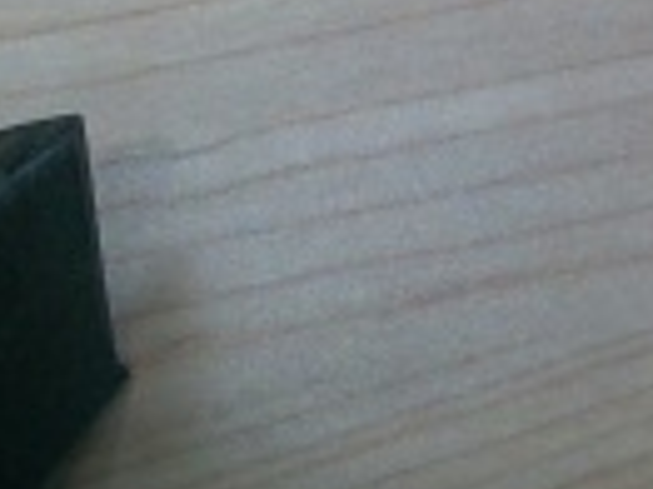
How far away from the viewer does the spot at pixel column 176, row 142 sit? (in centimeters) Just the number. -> 11.0
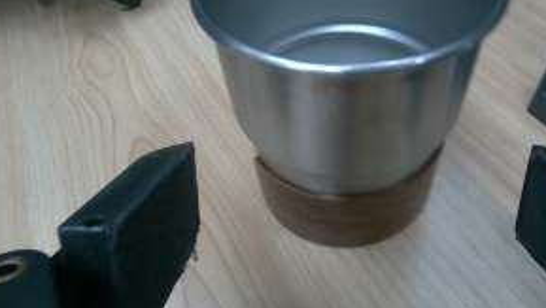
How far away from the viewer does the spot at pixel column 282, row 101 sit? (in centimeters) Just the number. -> 9.0
